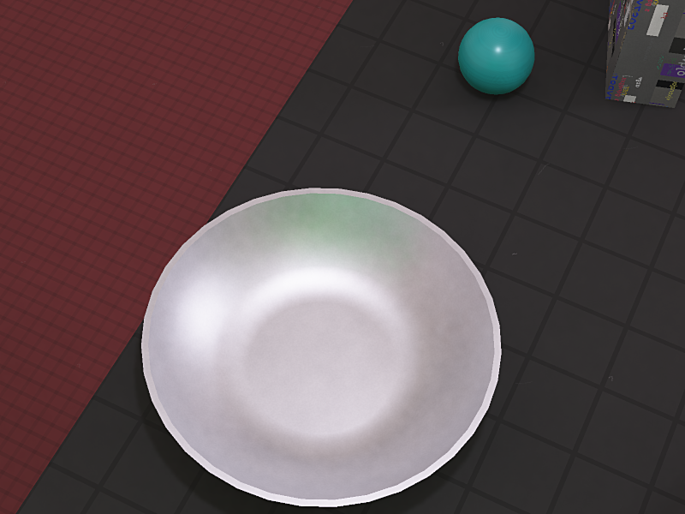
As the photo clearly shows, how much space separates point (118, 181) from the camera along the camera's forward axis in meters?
1.626

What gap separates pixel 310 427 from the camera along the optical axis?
1.819 feet

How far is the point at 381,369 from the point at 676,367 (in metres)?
0.138

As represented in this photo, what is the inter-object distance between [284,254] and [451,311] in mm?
84

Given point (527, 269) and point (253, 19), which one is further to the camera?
point (253, 19)

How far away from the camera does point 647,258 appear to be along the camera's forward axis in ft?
2.005

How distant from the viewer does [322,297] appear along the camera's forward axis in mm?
590

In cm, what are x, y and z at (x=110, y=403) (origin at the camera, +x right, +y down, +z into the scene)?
(-10.5, 6.7, 56.2)

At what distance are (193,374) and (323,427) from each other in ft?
0.207

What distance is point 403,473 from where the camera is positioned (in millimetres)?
522

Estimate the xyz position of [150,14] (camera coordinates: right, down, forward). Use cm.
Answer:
(-27.6, -34.7, 178.0)

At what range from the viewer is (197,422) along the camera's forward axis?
1.765 feet

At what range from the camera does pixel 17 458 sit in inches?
55.87

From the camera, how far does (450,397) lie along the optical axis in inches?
21.68

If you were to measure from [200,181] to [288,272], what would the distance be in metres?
1.055

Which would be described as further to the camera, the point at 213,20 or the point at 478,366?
the point at 213,20

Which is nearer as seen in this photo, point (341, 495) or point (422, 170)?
point (341, 495)
